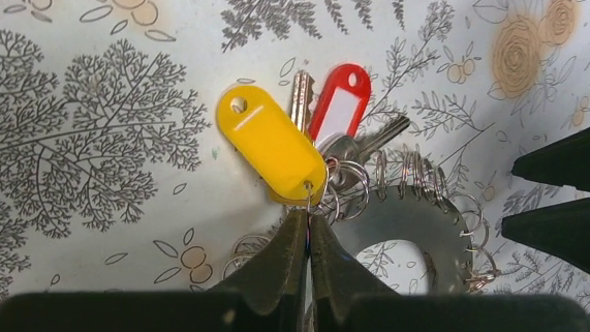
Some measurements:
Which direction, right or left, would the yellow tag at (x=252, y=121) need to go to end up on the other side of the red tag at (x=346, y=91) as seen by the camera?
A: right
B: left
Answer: A: right
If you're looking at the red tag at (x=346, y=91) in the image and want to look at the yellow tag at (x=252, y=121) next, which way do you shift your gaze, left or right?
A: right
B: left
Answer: B: left
